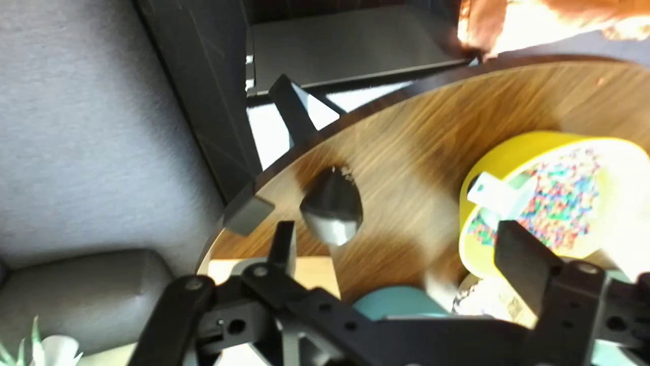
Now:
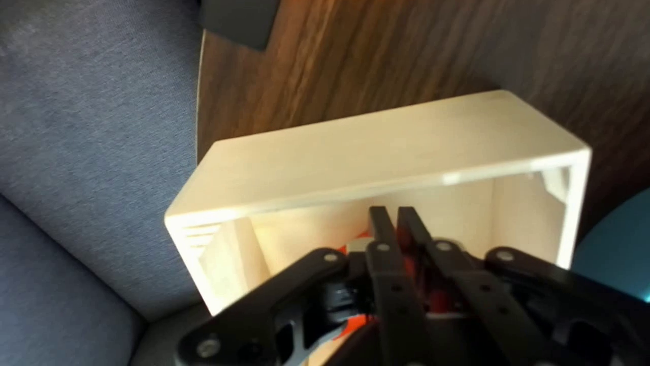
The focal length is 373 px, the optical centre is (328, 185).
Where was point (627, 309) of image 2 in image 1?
on the gripper
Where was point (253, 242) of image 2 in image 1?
hidden
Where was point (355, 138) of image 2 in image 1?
hidden
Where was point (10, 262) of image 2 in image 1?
out of view
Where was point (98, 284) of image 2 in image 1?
out of view
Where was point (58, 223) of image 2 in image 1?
out of view
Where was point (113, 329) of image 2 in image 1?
out of view
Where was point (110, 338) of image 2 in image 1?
out of view
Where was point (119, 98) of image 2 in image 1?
[35, 76]
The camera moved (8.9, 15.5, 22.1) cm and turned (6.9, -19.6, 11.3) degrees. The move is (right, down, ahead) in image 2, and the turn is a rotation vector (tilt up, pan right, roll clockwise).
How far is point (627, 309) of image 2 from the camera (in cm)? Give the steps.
In image 1: it moves with the camera, so can't triangulate
Depth by eye ~ 9.6 cm
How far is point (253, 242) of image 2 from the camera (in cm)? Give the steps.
In image 1: hidden, so can't triangulate
Depth by eye ~ 19.5 cm
